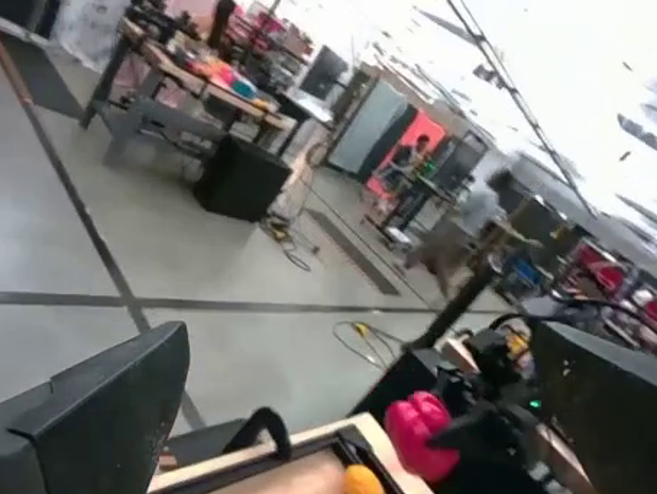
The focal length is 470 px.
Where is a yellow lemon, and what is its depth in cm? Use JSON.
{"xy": [365, 491], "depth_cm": 74.2}
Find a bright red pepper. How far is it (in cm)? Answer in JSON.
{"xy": [416, 415], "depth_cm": 50.0}
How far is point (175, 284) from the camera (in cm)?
257.9
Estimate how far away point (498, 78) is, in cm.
482.2
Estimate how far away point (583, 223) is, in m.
4.586
